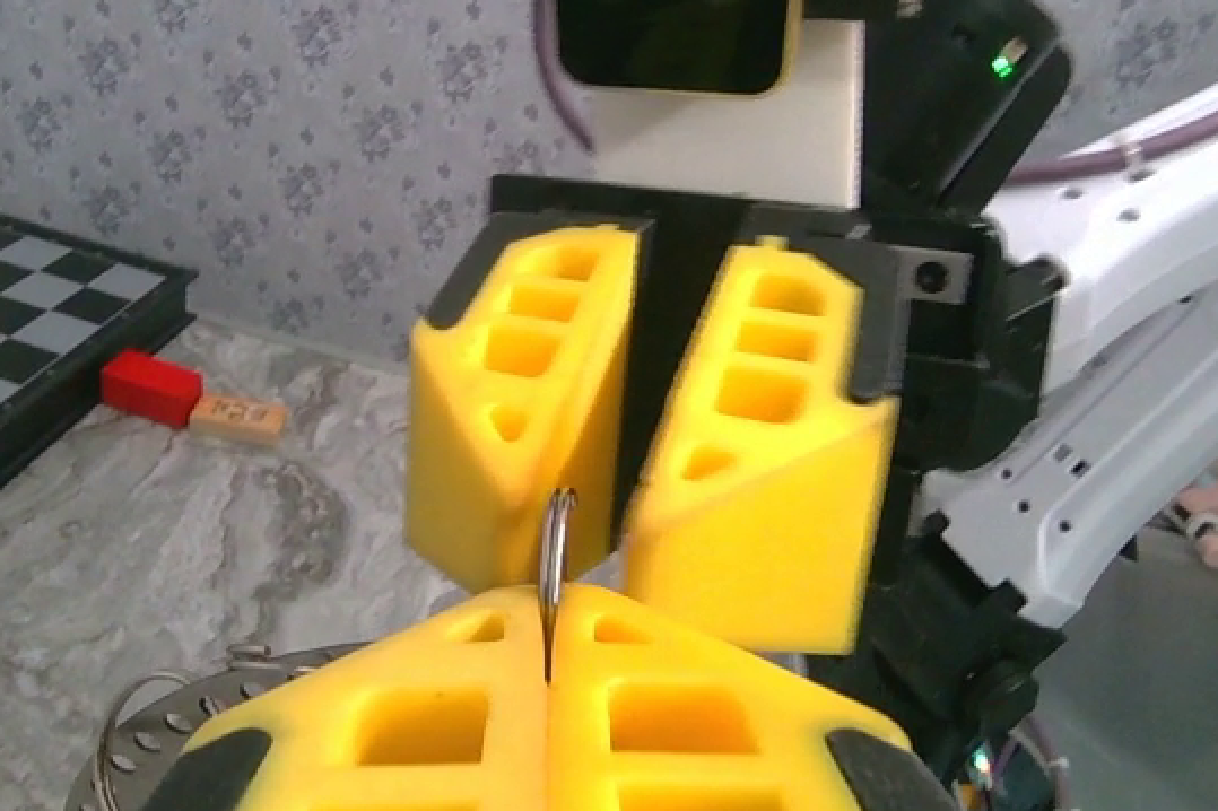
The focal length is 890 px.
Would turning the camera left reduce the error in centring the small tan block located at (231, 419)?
Yes.
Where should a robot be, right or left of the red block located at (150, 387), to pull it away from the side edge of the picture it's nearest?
Right.
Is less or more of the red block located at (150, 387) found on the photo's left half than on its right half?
More.
